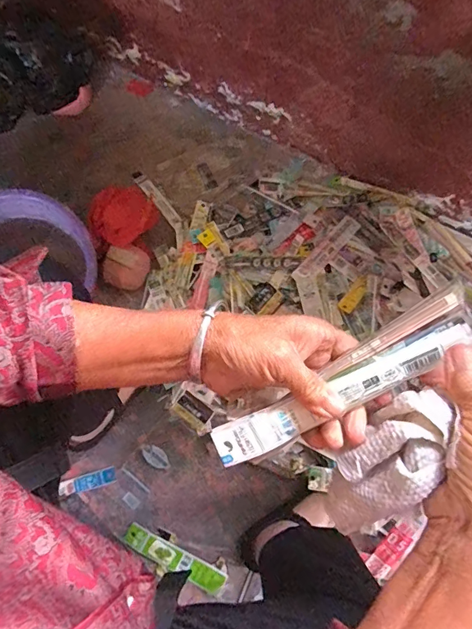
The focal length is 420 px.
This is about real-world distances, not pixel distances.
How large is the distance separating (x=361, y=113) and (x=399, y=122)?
0.215 ft

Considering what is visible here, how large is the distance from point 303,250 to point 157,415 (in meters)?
0.396

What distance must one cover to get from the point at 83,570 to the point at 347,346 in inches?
8.69

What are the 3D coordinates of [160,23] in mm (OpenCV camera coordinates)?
(-137, -531, 759)

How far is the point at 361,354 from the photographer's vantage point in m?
0.271

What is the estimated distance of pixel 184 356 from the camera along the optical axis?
28.1 cm

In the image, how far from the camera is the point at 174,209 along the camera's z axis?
0.822m

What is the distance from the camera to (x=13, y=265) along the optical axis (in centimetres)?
28.9

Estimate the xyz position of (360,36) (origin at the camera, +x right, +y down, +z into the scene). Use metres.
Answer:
(0.174, -0.389, 0.582)

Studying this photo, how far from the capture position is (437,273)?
2.570 feet

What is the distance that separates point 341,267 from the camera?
76.5 cm

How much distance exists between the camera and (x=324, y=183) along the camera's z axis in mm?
829

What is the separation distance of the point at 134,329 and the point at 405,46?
559 millimetres

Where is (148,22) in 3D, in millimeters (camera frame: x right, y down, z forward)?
(-165, -548, 779)

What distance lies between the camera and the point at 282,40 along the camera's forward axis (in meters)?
0.648

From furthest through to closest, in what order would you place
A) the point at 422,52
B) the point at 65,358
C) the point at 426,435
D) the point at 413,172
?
1. the point at 413,172
2. the point at 422,52
3. the point at 65,358
4. the point at 426,435

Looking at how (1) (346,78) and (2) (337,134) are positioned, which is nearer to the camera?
(1) (346,78)

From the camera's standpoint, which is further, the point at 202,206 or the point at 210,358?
the point at 202,206

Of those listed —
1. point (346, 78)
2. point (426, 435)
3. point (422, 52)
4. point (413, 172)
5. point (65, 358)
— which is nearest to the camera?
point (426, 435)

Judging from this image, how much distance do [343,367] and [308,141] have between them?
2.155 ft

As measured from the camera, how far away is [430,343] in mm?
262

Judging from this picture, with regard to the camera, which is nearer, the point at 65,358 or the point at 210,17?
the point at 65,358

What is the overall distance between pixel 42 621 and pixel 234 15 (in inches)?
30.84
